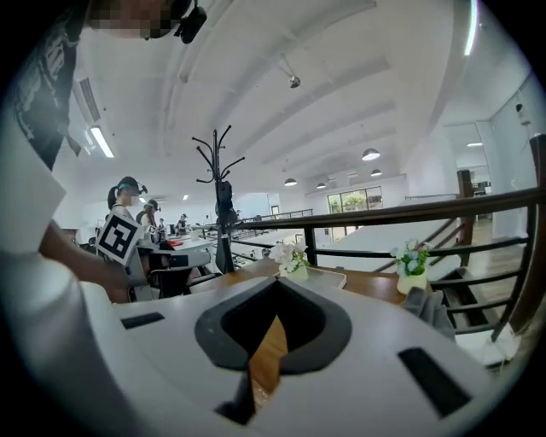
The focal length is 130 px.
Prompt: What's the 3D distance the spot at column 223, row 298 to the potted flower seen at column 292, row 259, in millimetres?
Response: roughly 461 mm

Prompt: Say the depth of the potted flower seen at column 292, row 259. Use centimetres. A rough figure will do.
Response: roughly 50 cm

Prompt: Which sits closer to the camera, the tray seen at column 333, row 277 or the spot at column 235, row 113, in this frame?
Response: the tray seen at column 333, row 277

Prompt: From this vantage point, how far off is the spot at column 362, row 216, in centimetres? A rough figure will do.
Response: roughly 57 cm

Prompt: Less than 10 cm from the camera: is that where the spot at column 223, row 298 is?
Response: yes

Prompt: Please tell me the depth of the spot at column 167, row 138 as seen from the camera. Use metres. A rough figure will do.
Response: roughly 2.50 m

